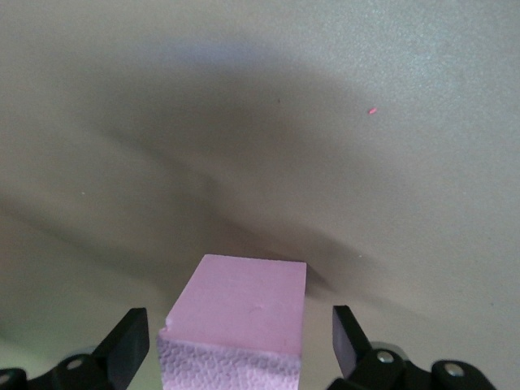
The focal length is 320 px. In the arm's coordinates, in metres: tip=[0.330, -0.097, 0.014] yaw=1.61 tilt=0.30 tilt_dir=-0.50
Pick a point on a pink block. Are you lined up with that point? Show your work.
Pink block: at (230, 336)
Where the gripper would land: (241, 310)
Offset right in the image: about 0.005 m (as if seen from straight overhead; perspective puts the point's pixel left of the landing spot)
Offset up in the image: about 0.020 m (as if seen from straight overhead; perspective puts the point's pixel below the landing spot)
Image right, in the arm's axes = (cos(yaw), sin(yaw)) = (cos(1.61), sin(1.61)) = (-0.039, 0.999)
Image up, in the arm's axes = (-sin(yaw), cos(yaw)) = (-0.999, -0.039)
Move = offset right * image right + offset up * image up = 0.005 * (-0.039, 0.999) + 0.020 * (-0.999, -0.039) = (-0.020, 0.004) m
Goal = tip + move = (0.330, -0.097) + (-0.020, 0.004) = (0.310, -0.093) m
Distance to move = sqrt((-0.020)^2 + 0.004^2) = 0.02040 m
Lined up (within 0.02 m)? 0.02040 >= 0.02, so no
